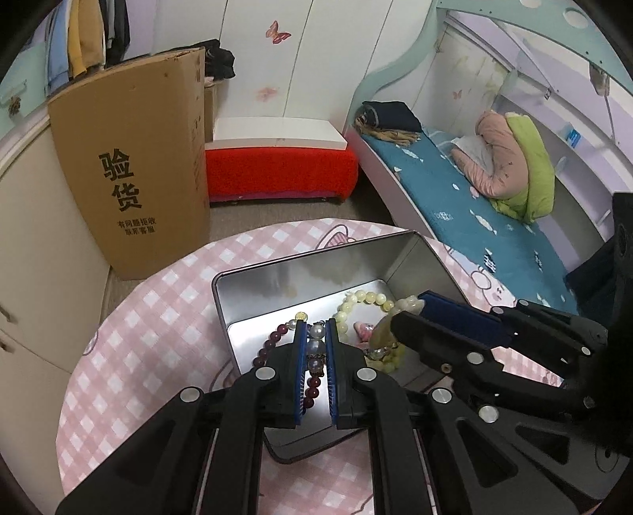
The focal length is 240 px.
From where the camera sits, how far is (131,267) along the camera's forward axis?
0.798 metres

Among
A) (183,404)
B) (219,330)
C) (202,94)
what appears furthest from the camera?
(202,94)

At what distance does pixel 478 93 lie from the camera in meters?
1.167

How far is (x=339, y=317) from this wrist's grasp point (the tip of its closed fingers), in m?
0.054

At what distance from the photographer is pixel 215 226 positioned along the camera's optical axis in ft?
3.683

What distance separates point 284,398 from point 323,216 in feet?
4.212

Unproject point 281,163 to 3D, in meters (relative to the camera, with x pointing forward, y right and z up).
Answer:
(1.055, -0.169, 0.473)

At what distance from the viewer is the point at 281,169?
1.088 m

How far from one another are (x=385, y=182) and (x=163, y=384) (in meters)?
1.100

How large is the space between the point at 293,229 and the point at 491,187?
1.296 m

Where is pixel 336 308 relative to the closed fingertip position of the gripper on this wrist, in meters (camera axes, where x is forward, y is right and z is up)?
(0.063, 0.015, 0.001)

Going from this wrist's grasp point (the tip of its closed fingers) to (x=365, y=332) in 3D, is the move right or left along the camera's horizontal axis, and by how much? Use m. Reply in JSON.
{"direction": "right", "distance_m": 0.037}

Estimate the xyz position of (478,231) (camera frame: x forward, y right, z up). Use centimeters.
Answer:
(86.1, 67.5, 14.2)

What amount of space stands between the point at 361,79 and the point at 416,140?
50.7cm

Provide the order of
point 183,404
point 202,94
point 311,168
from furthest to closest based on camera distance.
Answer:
point 311,168 > point 202,94 > point 183,404

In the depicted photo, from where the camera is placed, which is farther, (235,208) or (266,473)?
(235,208)

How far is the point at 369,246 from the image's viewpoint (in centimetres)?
15.7

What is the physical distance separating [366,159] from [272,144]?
1.579ft

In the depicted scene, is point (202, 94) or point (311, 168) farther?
point (311, 168)

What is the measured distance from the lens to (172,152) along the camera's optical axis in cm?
52.3

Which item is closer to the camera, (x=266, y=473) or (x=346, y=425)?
(x=346, y=425)

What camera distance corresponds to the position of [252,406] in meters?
0.062

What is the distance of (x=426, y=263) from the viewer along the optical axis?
167mm

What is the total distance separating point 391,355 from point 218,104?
1.370 meters

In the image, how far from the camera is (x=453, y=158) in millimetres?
1235

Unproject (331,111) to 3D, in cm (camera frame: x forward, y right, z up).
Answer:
(123.1, 8.0, 90.0)

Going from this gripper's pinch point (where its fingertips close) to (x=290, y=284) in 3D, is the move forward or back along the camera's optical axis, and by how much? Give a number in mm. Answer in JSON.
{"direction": "forward", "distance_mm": 24}
